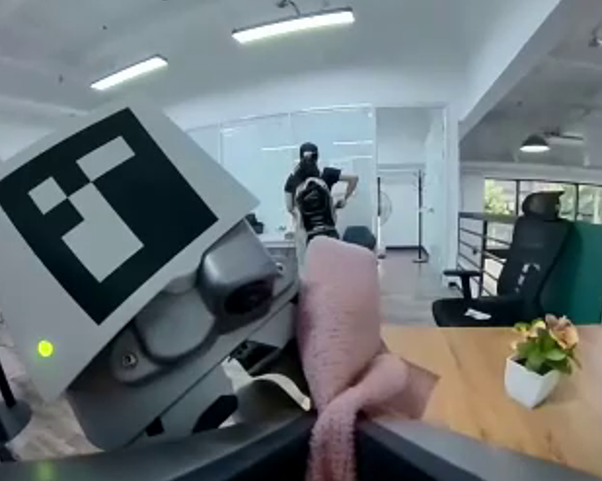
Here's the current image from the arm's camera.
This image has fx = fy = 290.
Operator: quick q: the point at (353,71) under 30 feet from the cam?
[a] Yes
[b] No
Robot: a
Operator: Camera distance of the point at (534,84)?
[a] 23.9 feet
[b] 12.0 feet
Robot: b
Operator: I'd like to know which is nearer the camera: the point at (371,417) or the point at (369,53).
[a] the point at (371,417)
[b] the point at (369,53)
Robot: a
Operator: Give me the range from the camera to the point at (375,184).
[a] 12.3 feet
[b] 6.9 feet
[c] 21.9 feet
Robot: a
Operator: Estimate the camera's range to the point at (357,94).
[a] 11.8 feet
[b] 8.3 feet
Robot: a
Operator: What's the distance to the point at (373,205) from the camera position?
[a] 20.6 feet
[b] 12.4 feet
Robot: b
